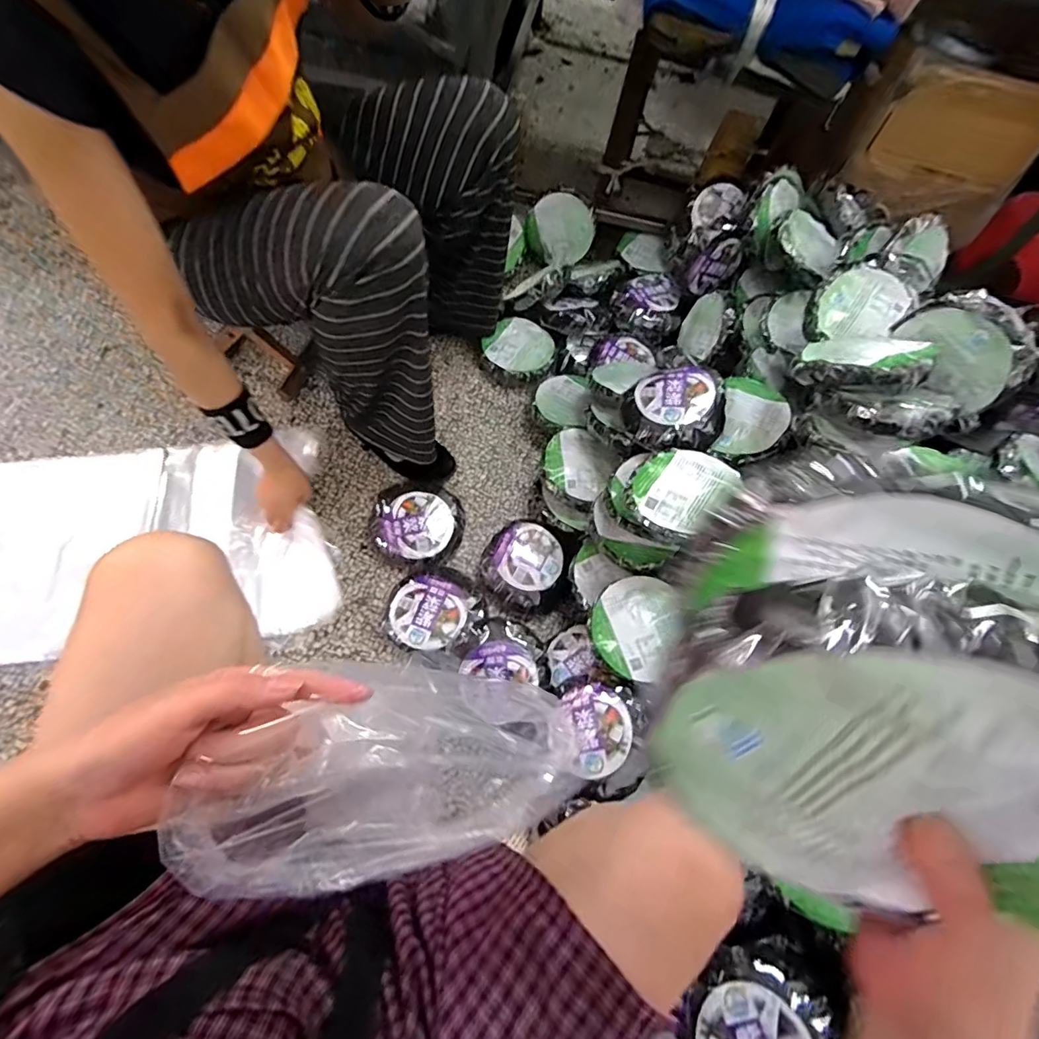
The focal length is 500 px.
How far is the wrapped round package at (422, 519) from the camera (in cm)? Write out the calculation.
Edges: (368, 522), (465, 522)
Real span: about 17.2 cm
Span in pixels = 465 - 368 = 97 px
Distance from the camera = focal length * real span / span in pixels = 500 * 17.2 / 97 = 88.7 cm
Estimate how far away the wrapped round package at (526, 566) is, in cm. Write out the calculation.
Edges: (521, 520), (521, 612)
Real span: about 16.0 cm
Span in pixels = 612 - 520 = 92 px
Distance from the camera = focal length * real span / span in pixels = 500 * 16.0 / 92 = 87.0 cm
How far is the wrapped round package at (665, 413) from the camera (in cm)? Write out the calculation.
Edges: (620, 407), (723, 407)
Real span: about 16.7 cm
Span in pixels = 723 - 620 = 103 px
Distance from the camera = focal length * real span / span in pixels = 500 * 16.7 / 103 = 81.1 cm
